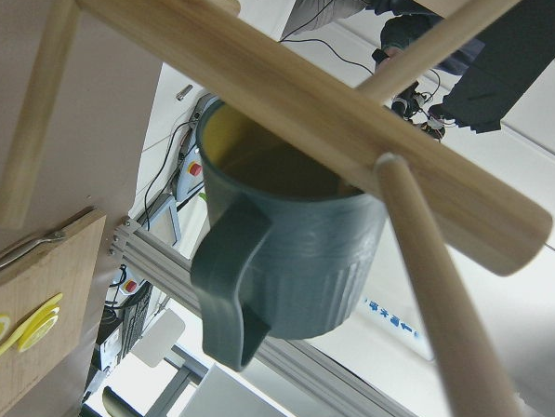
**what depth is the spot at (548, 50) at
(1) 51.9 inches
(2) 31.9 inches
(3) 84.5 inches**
2

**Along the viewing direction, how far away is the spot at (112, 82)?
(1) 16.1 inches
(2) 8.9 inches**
1

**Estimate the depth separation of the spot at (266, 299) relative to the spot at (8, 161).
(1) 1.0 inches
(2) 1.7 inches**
2

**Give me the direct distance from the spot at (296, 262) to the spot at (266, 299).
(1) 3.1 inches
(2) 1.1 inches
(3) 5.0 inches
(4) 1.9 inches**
2

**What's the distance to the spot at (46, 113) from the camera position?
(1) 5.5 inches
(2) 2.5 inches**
1

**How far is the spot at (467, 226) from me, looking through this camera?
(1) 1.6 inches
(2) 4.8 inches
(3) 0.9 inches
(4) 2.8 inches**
2

